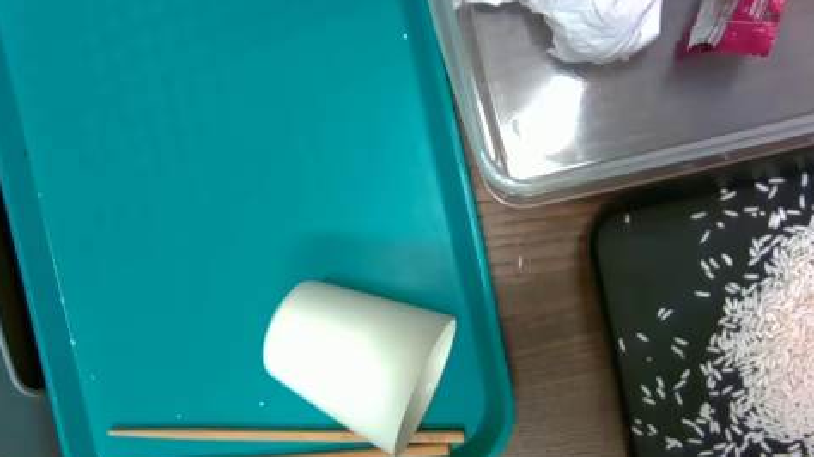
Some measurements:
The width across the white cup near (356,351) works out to 6.6 centimeters.
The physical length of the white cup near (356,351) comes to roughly 10.0 centimeters.
